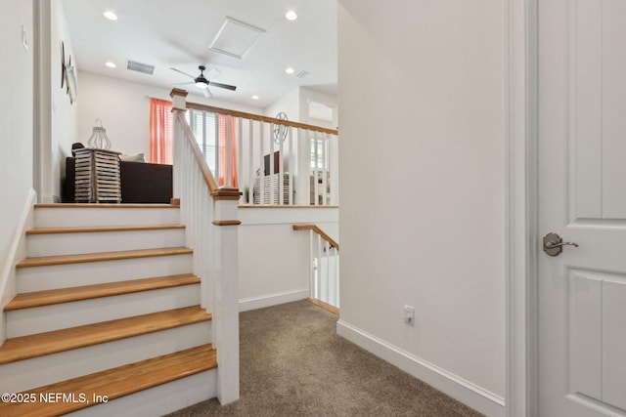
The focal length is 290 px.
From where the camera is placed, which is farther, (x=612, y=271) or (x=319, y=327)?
(x=319, y=327)

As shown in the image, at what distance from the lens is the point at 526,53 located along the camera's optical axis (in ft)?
4.04

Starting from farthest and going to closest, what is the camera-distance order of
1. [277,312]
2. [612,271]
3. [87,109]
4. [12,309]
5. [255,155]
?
[255,155]
[87,109]
[277,312]
[12,309]
[612,271]

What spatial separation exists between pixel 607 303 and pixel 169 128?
6.76 meters

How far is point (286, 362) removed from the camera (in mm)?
1877

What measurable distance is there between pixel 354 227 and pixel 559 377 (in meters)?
1.34

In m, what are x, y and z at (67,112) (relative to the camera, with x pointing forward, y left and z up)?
(3.88, 3.31, 1.29)

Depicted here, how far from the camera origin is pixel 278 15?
379 cm

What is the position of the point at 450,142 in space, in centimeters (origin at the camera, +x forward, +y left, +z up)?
(153, -73, 35)

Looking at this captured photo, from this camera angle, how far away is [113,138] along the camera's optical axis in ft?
18.2

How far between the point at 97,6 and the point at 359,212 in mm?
4201

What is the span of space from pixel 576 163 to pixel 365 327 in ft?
5.09

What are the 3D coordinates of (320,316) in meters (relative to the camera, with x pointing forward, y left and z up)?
(2.70, -0.07, -1.02)

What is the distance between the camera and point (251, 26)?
4.02 metres

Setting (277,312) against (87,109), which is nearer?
(277,312)

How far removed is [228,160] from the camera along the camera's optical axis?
10.2 ft

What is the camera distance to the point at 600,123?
109 cm

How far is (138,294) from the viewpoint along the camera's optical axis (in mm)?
1699

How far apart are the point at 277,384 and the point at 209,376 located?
15.1 inches

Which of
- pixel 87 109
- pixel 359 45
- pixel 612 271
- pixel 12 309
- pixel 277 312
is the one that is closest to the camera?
pixel 612 271

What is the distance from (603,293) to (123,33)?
5653 millimetres

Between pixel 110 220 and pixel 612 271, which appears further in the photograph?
pixel 110 220

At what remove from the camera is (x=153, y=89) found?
596cm
